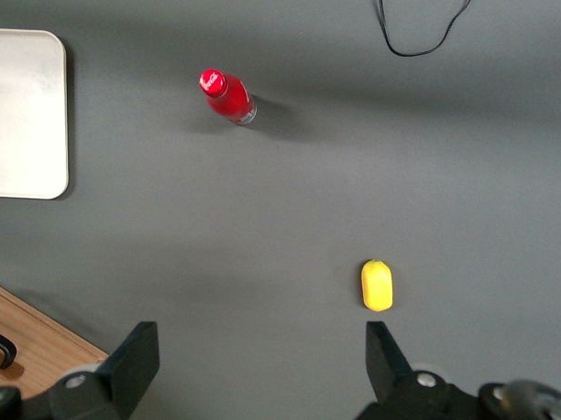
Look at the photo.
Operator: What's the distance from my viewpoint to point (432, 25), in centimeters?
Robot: 54.2 centimeters.
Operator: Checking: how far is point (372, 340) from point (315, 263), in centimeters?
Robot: 46.9 centimeters.
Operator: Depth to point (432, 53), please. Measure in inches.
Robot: 21.6 inches.
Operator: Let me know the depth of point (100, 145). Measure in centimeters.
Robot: 58.4 centimeters.
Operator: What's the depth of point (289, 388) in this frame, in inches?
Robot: 25.1 inches.
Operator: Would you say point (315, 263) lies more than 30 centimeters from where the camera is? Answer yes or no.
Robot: Yes.
